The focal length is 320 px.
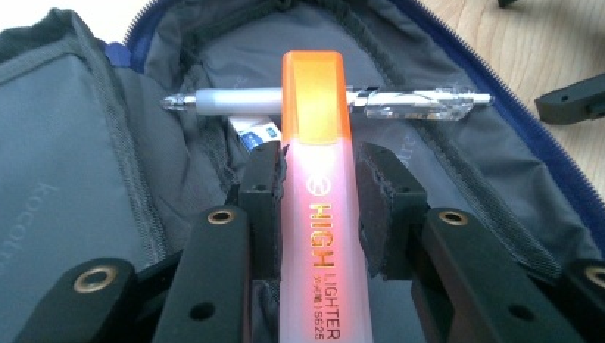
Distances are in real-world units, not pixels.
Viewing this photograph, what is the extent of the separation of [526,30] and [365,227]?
0.208 m

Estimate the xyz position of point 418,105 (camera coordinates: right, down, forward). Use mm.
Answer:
(51, -29, 141)

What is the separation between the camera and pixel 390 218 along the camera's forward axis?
7.7 cm

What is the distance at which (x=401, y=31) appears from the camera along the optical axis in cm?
16.1

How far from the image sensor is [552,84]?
192mm

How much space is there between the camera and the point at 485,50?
20.0cm

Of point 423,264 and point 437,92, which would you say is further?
point 437,92

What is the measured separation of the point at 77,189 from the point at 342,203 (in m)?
0.091

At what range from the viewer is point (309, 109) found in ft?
0.355

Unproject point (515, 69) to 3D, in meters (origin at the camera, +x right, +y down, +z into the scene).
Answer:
(0.130, -0.062, 0.195)

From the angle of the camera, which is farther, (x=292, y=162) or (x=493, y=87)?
(x=493, y=87)

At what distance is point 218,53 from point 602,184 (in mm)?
209

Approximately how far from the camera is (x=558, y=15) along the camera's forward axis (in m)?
0.222

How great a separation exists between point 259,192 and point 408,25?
0.415ft

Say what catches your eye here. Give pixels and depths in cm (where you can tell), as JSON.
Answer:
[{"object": "orange highlighter", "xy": [315, 218], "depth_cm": 9.4}, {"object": "open grey pencil case", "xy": [75, 167], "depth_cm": 11.2}, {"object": "clear pen", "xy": [408, 105]}]

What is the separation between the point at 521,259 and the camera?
0.129m

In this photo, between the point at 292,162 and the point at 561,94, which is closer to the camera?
the point at 292,162

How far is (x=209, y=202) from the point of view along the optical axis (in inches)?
5.34
